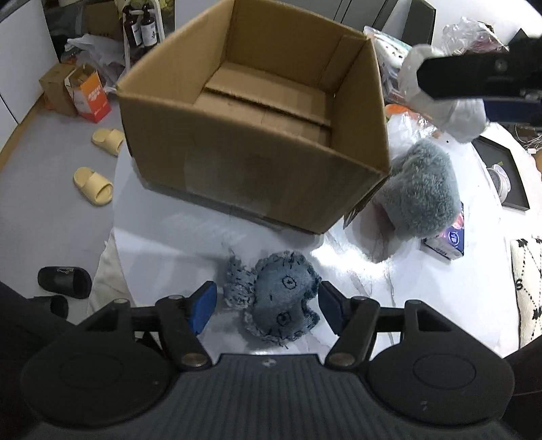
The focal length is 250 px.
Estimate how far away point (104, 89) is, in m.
0.922
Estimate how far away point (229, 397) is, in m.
0.046
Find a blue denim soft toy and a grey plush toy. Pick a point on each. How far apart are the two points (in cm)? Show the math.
Blue denim soft toy: pixel (273, 292), depth ≈ 15.0 cm
Grey plush toy: pixel (418, 197), depth ≈ 17.1 cm
Difference in the image plane ≈ 13.0 cm
Depth difference = 17.1 − 15.0 = 2.1 cm
Distance = √(difference in the image plane² + depth difference²) = √(13.0² + 2.1²) = 13.2 cm
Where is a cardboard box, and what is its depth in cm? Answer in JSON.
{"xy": [256, 109], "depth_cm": 24.1}
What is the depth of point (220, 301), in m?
0.173
